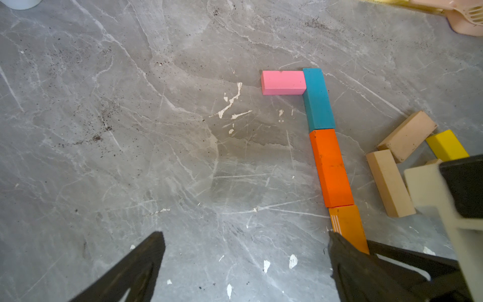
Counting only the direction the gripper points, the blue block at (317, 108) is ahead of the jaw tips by 16 centimetres.
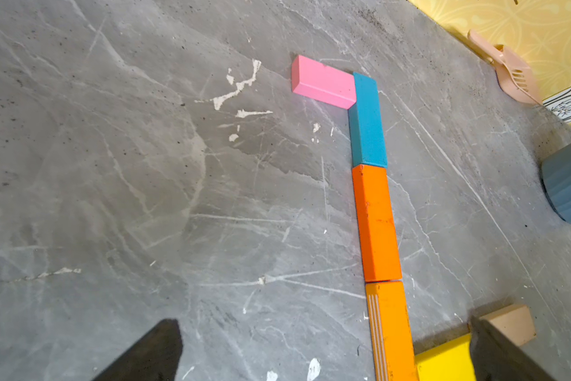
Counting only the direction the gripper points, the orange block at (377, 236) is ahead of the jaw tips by 13 centimetres.
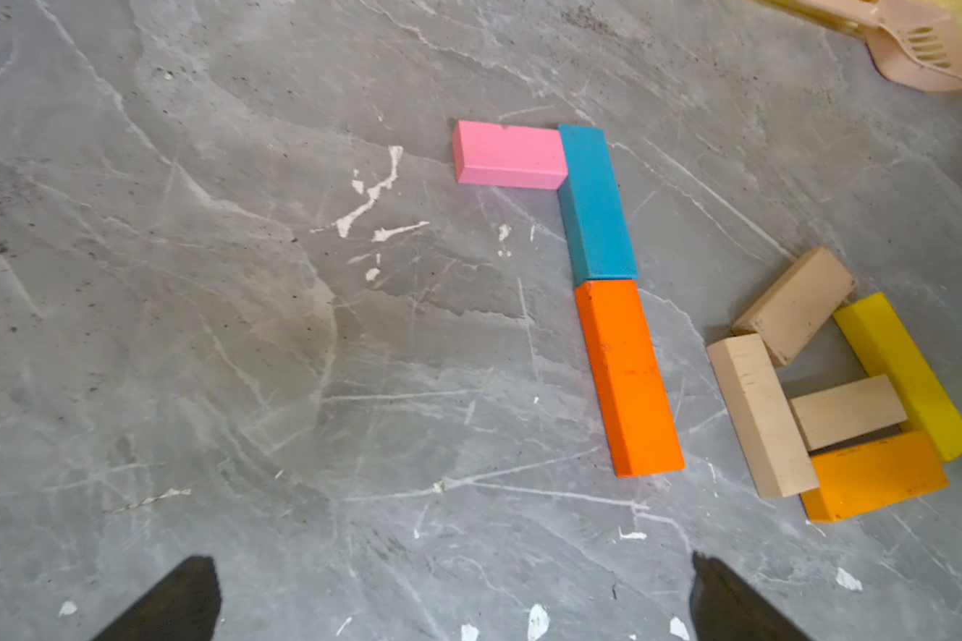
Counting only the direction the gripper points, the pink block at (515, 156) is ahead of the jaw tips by 20 centimetres.
